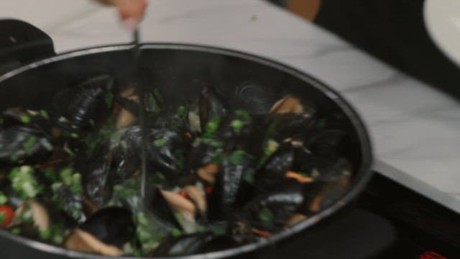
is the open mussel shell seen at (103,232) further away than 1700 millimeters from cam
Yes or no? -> no
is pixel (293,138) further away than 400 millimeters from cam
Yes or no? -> yes
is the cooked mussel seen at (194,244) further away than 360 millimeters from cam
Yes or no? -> yes
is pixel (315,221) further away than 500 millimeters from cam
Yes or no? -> yes
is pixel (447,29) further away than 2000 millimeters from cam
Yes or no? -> no
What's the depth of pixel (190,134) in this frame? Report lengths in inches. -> ~34.4 inches
